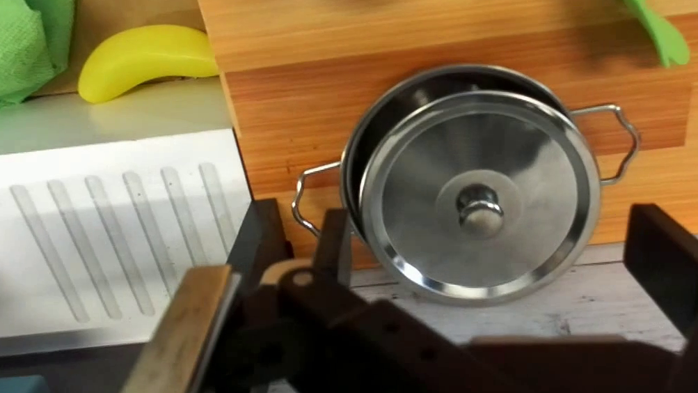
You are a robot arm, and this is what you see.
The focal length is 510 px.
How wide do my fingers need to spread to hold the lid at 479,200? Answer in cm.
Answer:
around 9 cm
